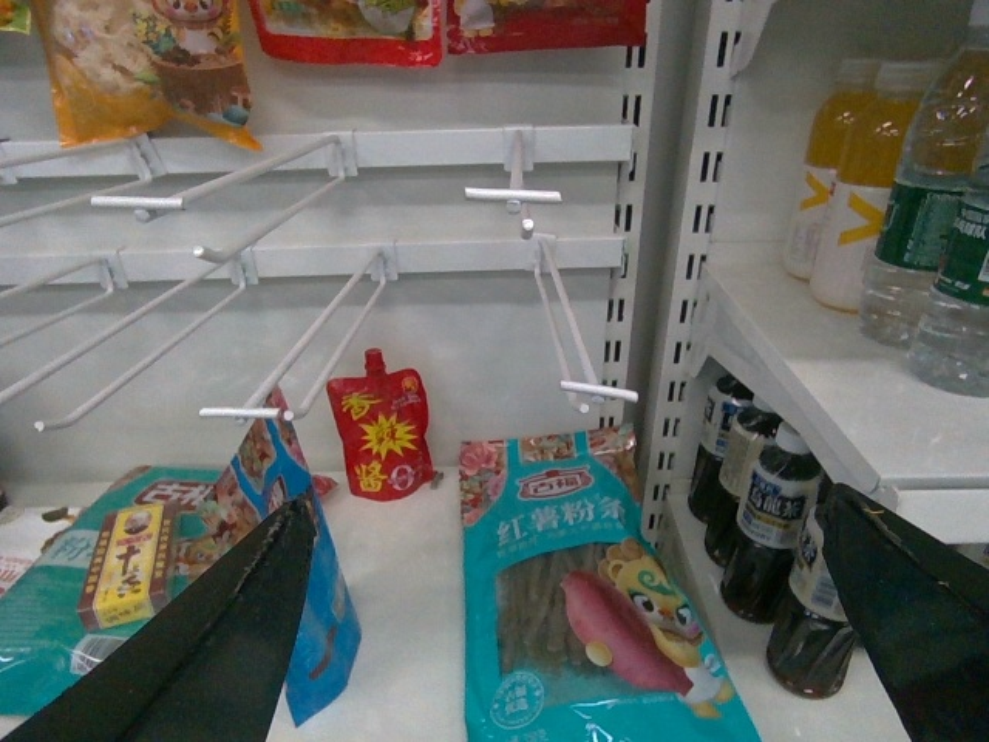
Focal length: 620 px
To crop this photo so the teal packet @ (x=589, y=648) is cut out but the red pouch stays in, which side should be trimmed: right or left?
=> right
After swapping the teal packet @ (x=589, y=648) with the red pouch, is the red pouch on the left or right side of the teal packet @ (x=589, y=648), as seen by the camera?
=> right
